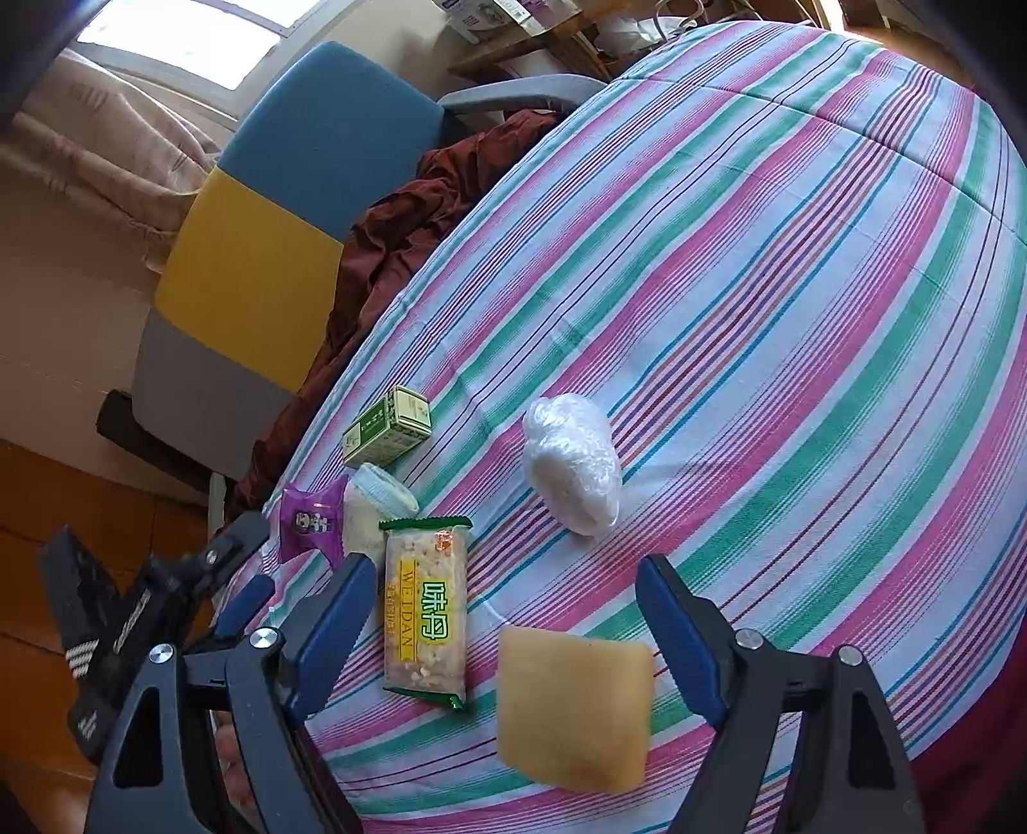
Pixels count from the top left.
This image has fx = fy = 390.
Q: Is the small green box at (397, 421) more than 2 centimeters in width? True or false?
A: True.
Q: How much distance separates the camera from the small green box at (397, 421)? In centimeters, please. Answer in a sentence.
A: The range from the camera to the small green box at (397, 421) is 24.8 centimeters.
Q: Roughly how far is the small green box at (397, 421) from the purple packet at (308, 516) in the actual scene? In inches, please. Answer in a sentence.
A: The purple packet at (308, 516) lies at a distance from the small green box at (397, 421) of about 3.3 inches.
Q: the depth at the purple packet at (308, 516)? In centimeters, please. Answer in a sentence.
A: In camera coordinates, the purple packet at (308, 516) has a depth of 21.2 centimeters.
